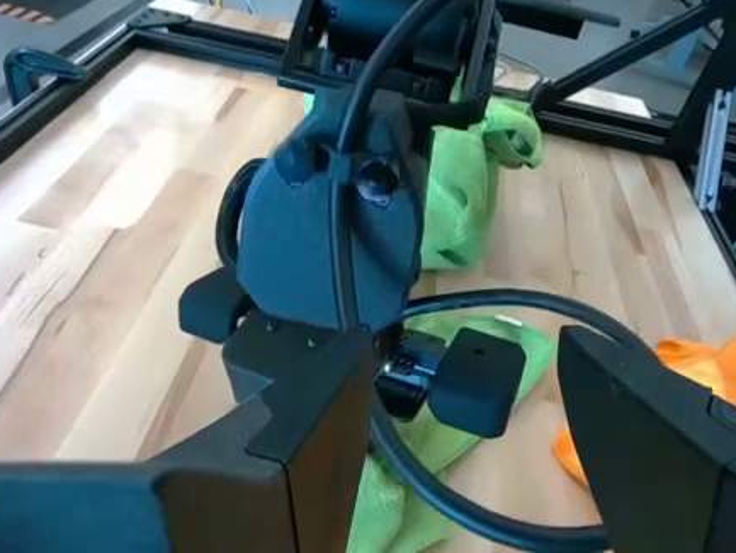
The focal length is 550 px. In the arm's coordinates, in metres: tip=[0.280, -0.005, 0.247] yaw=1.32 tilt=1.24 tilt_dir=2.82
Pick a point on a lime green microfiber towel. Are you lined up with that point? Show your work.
Lime green microfiber towel: pixel (400, 526)
Spot straight below the gripper: below the picture
Offset right in the picture ≈ 0.025 m
Offset up in the picture ≈ 0.068 m
Picture right, in the arm's axes = (cos(yaw), sin(yaw)) = (cos(1.32), sin(1.32)) = (0.248, 0.969)
Picture up, in the arm's axes = (-sin(yaw), cos(yaw)) = (-0.969, 0.248)
Move = offset right × picture right + offset up × picture up = 0.025 × (0.248, 0.969) + 0.068 × (-0.969, 0.248) = (-0.060, 0.041) m
New position = tip + move = (0.280, -0.005) + (-0.060, 0.041) = (0.220, 0.036) m
Length of the move = √((-0.060)² + 0.041²) = 0.073 m
Lined up (within 0.02 m)? 0.073 ≥ 0.02, so no
